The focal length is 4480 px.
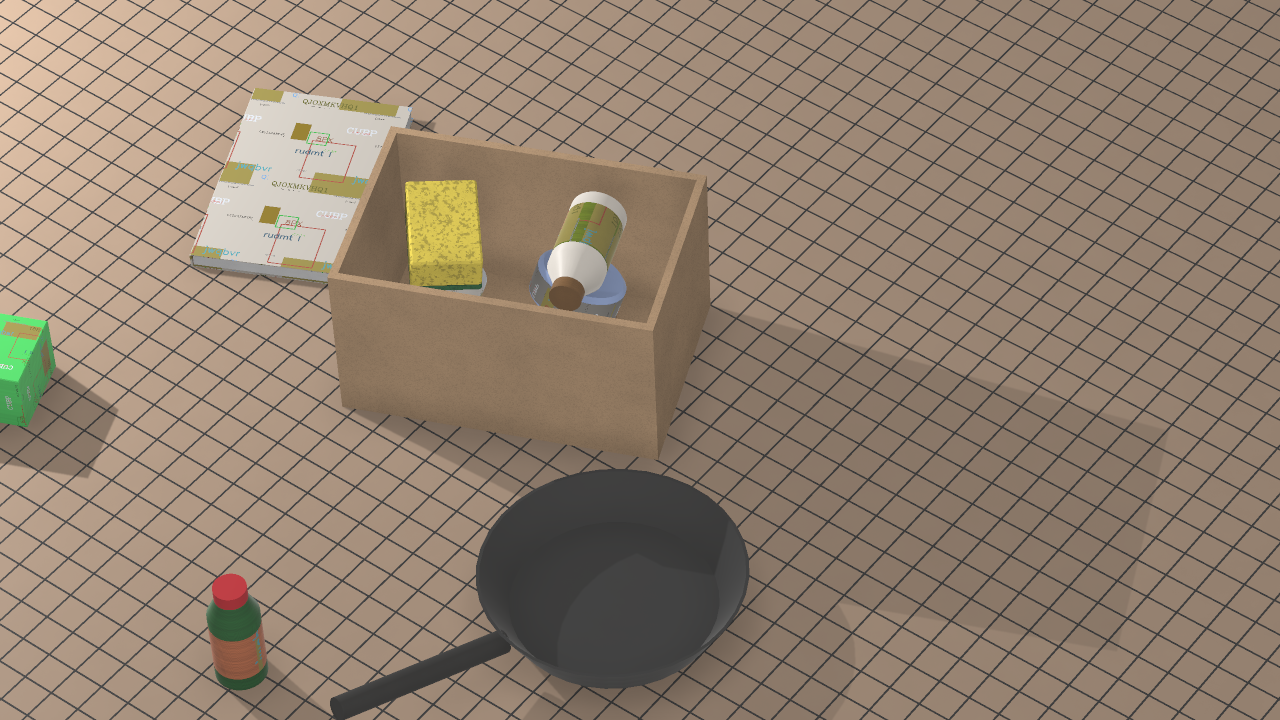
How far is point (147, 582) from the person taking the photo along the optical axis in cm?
398.3

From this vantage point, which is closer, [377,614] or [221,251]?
[377,614]

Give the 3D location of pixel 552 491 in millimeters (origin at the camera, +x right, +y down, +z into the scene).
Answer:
(-78, 117, 3990)

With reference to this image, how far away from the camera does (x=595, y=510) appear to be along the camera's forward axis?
400.6 cm

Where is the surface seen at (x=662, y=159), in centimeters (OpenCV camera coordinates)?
(2.2, -19.4, 433.3)

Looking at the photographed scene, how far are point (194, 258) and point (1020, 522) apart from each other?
32.94 inches

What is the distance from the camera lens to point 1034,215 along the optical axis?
167.92 inches

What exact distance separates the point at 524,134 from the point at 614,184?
28.3cm

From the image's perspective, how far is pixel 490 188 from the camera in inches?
163.22

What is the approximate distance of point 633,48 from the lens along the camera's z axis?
4.442 m

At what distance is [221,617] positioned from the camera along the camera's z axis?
383.6 cm

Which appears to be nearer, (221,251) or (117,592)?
(117,592)

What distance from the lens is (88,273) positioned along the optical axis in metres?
4.250

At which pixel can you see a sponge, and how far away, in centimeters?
(443, 234), 405.4 centimeters

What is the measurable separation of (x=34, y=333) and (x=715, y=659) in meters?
0.715

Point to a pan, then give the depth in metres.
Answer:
(594, 585), 3.960 metres

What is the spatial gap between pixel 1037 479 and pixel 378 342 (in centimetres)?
60.7

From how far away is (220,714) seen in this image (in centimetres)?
387.8
